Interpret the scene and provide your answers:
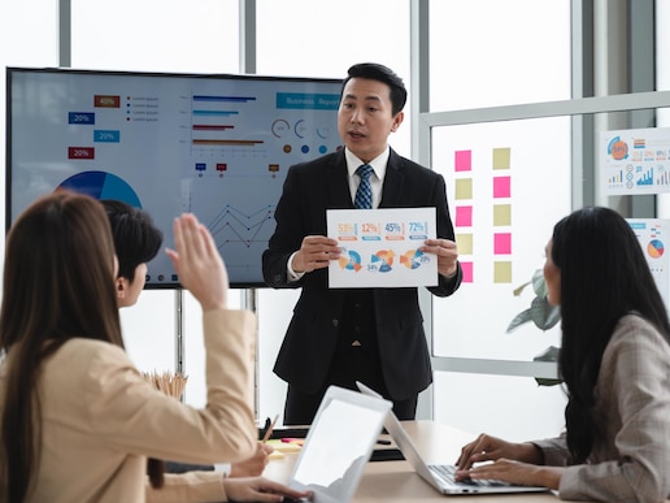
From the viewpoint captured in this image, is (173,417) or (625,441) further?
(625,441)

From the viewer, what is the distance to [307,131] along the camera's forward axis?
4.30 m

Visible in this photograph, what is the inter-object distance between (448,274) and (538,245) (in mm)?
1372

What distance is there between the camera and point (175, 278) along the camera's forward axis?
13.5 ft

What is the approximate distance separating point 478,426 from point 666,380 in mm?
2859

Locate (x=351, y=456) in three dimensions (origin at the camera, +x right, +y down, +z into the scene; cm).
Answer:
(3, 38, 185)

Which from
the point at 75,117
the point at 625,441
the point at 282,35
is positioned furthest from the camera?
the point at 282,35

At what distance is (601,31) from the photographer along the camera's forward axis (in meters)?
5.08

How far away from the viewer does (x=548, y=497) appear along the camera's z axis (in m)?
2.02

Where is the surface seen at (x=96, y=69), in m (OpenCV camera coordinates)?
(-0.98, -0.75, 4.15)

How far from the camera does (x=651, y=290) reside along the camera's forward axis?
2217mm

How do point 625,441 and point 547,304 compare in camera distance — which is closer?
point 625,441

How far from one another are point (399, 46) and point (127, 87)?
151 cm

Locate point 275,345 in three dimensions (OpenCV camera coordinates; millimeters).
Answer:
(-283, 448, 4829)

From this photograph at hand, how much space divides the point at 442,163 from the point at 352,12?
3.04 ft

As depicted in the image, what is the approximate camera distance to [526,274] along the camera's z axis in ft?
14.6

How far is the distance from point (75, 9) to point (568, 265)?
10.0 feet

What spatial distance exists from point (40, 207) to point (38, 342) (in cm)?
22

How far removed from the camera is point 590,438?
2.17m

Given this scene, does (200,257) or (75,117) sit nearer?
(200,257)

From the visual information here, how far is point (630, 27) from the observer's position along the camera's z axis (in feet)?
16.6

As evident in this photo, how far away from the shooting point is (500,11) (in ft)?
16.9

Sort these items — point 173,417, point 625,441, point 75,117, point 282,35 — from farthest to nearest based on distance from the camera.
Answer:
1. point 282,35
2. point 75,117
3. point 625,441
4. point 173,417
